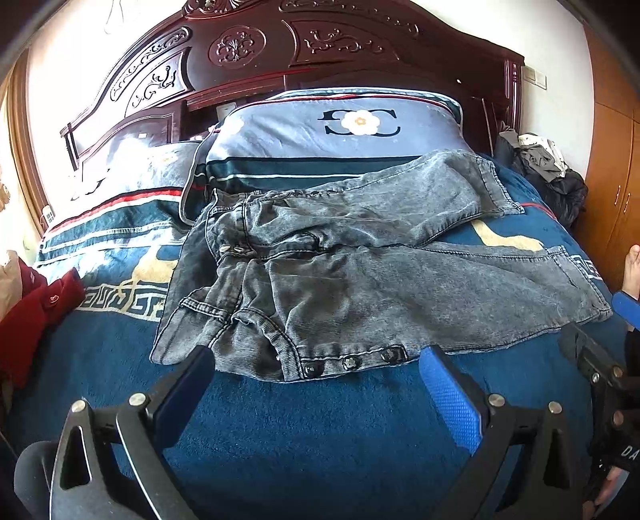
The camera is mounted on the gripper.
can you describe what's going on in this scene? a grey denim garment is spread out on a bed with blue bedding and a dark carved wooden headboard. black gripper jaws with blue pads reach in from the bottom of the view. there's some red fabric off to the left and a wooden cupboard on the right.
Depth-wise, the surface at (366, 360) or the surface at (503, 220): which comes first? surface at (366, 360)
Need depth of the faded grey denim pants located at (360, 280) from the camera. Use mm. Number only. 290
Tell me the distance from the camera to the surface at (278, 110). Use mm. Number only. 500
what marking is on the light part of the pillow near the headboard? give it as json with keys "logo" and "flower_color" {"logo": "two interlocking c shapes", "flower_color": "white"}
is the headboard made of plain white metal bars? no, it's dark reddish-brown wood with carved decorations.
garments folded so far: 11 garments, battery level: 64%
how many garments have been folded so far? 11 garments
